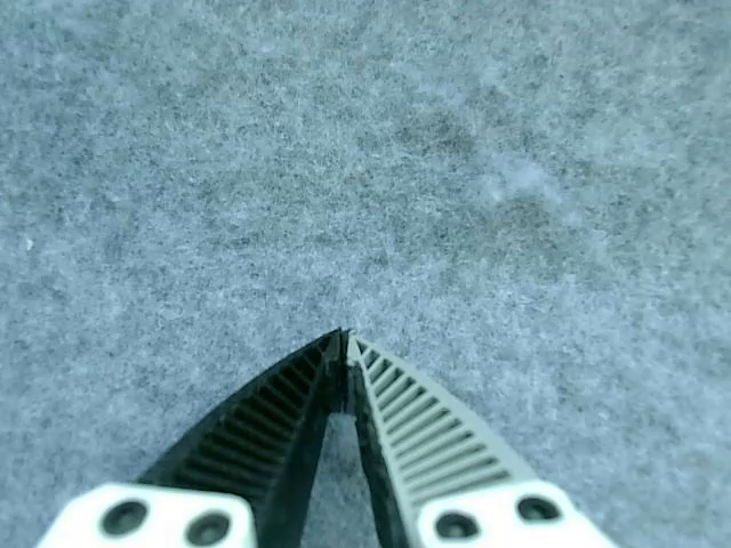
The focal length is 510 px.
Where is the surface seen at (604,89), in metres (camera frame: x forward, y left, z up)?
(0.132, -0.060, 0.047)

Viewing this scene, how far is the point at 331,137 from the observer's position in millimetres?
137

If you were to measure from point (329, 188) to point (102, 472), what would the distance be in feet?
0.30

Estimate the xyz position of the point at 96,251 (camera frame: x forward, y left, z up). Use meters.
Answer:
(0.137, 0.071, 0.006)

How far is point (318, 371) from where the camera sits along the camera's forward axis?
0.365ft

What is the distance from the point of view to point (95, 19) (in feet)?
0.47

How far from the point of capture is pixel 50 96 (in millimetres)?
141

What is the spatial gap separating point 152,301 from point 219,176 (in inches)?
1.47

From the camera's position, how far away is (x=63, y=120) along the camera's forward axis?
140mm

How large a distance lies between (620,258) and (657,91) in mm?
44

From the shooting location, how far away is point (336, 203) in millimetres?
135

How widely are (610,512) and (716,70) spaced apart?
0.11 m

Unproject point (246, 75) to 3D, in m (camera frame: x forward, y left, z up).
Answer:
(0.139, 0.033, 0.054)

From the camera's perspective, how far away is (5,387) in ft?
0.43

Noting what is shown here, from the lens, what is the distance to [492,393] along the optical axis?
124 millimetres

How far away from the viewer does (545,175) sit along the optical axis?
5.15 inches

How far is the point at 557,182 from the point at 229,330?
9.2cm

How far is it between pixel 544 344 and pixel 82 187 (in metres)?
0.13
